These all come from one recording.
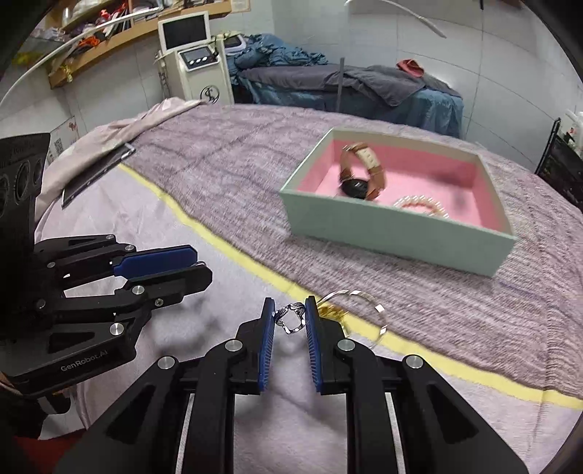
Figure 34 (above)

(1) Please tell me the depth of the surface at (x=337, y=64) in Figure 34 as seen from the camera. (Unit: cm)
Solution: 130.2 centimetres.
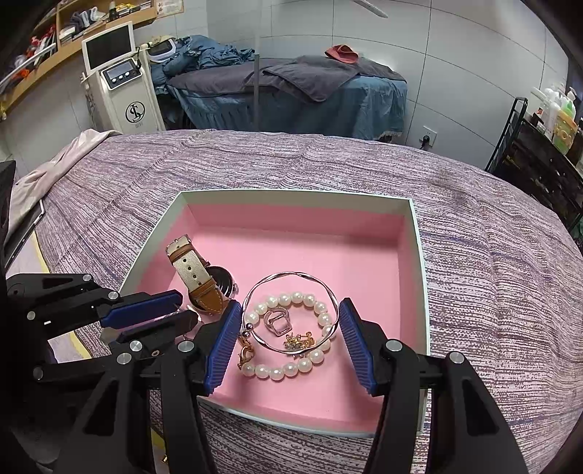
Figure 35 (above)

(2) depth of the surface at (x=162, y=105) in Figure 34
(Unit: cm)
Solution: 65.9 centimetres.
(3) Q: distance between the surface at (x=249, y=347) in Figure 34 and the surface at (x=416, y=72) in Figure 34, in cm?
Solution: 99.9 centimetres.
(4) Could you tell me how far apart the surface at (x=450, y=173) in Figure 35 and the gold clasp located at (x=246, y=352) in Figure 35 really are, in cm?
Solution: 30.8 centimetres.
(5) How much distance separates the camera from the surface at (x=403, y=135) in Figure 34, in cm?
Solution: 32.3 centimetres.
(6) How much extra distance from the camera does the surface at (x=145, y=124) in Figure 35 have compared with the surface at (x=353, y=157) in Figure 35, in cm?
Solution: 74.1 centimetres.
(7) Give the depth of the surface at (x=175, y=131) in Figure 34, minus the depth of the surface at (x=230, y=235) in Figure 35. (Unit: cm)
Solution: 24.4 centimetres.
